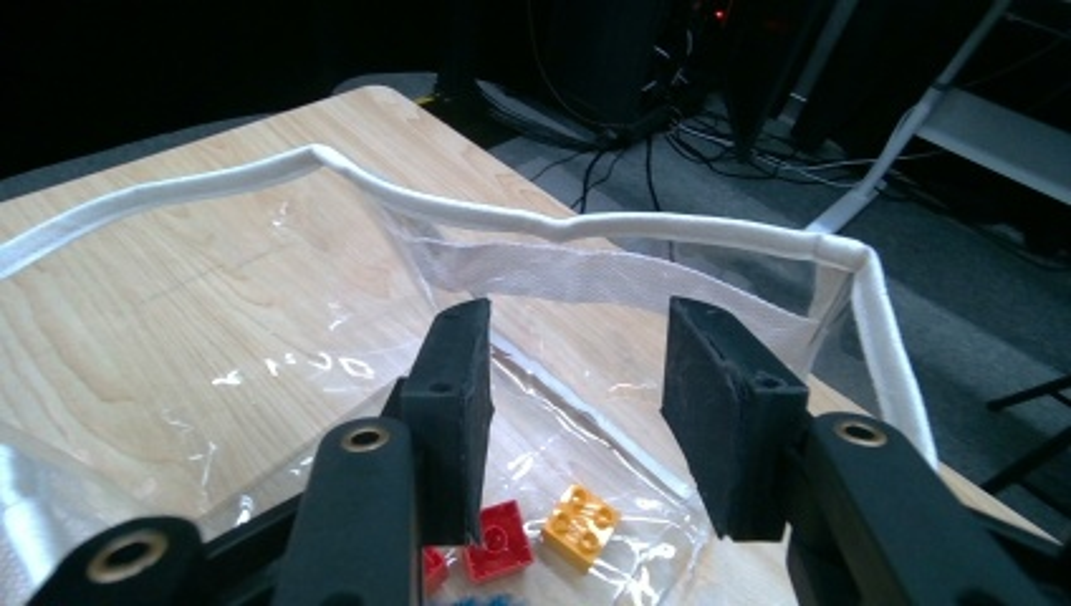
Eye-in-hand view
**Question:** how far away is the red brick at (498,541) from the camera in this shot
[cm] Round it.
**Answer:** That's 27 cm.

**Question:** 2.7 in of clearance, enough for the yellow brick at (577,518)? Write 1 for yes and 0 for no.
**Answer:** 1

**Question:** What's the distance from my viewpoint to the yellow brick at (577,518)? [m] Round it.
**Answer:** 0.29 m or so.

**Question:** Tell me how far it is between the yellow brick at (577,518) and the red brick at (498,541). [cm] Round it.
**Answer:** Estimated: 4 cm.

